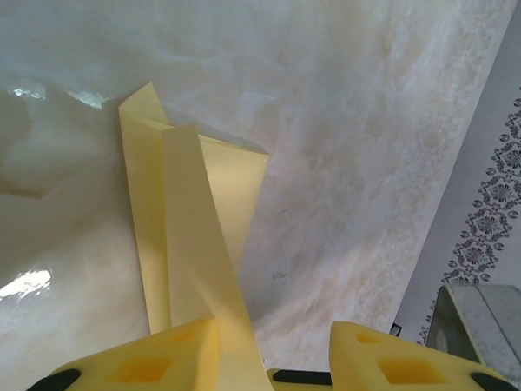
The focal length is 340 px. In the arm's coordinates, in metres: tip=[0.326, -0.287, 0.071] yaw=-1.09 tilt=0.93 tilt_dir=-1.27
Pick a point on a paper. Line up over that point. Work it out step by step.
Paper: pixel (196, 226)
Where the gripper would land: (159, 259)
Offset right in the picture ≈ 0.001 m
Offset up in the picture ≈ 0.025 m
Picture right, in the arm's axes = (cos(yaw), sin(yaw)) = (cos(-1.09), sin(-1.09)) = (0.462, -0.887)
Picture up, in the arm's axes = (-sin(yaw), cos(yaw)) = (0.887, 0.462)
Move = offset right * picture right + offset up * picture up = 0.001 * (0.462, -0.887) + 0.025 * (0.887, 0.462) = (0.023, 0.011) m
New position = tip + move = (0.326, -0.287) + (0.023, 0.011) = (0.349, -0.276) m
Length of the move = sqrt(0.023^2 + 0.011^2) = 0.025 m
Lined up already (within 0.02 m)? 0.025 >= 0.02, so no
